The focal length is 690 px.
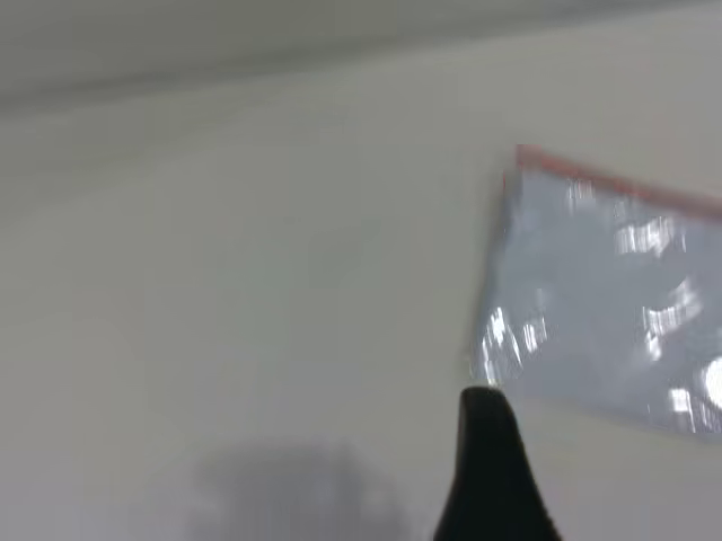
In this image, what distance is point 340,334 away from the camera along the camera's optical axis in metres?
0.641

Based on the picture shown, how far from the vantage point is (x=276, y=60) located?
0.657 metres

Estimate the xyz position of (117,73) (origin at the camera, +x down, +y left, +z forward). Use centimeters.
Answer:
(-18.5, 22.5, 62.7)

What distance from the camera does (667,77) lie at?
2.303ft

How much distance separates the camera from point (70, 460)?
1.969 ft

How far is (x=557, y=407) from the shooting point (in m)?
0.631

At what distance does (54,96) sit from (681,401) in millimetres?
628

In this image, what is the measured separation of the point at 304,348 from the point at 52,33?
13.19 inches

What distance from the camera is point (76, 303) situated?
63.4 cm

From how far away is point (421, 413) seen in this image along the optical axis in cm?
62.6

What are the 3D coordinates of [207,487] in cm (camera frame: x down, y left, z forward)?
(18.0, 13.9, 60.0)

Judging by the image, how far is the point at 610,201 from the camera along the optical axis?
2.156 ft

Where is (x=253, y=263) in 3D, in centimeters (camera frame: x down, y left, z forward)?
(-1.5, 10.9, 65.1)

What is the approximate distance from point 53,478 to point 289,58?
0.431 m

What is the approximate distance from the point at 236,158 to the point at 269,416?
246 millimetres

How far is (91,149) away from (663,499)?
611 millimetres

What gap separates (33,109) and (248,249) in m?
0.231

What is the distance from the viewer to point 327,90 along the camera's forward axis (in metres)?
0.686
